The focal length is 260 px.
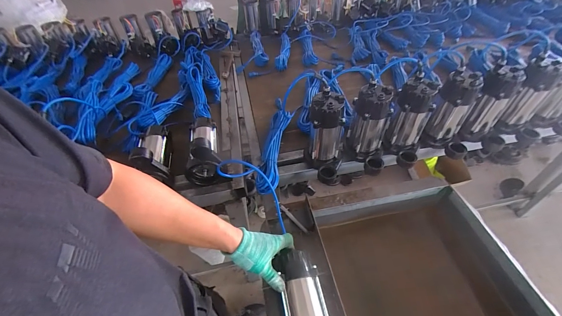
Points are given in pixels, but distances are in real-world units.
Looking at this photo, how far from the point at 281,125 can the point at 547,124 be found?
2.924 feet

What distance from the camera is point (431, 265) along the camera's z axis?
722mm

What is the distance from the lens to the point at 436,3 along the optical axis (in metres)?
1.444

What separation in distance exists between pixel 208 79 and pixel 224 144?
424 mm

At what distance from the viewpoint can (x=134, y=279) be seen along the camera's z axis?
26.8cm

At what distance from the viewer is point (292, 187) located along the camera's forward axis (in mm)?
1688

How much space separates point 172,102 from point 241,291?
970 mm

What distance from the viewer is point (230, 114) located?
101.5 centimetres

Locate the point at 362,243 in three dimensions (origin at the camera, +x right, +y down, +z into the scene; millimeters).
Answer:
(255, 267, 802)

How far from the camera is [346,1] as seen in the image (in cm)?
141.9

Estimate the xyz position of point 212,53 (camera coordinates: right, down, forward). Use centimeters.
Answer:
(-36.5, -55.5, 135.4)

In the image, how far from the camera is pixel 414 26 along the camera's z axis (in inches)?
52.50

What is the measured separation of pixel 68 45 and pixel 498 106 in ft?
5.967

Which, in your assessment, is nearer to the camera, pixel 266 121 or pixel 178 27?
pixel 266 121

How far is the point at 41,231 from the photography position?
0.191 meters

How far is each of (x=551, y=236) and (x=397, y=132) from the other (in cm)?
127.1

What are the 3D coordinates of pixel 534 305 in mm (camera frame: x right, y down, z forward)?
(548, 319, 552)

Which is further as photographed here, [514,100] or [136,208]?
[514,100]

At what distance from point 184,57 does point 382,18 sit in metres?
1.117

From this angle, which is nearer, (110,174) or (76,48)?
(110,174)

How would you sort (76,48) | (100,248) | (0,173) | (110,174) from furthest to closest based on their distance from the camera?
(76,48) > (110,174) > (100,248) > (0,173)

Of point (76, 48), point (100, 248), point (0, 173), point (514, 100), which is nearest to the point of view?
point (0, 173)

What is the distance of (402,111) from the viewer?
0.726 metres
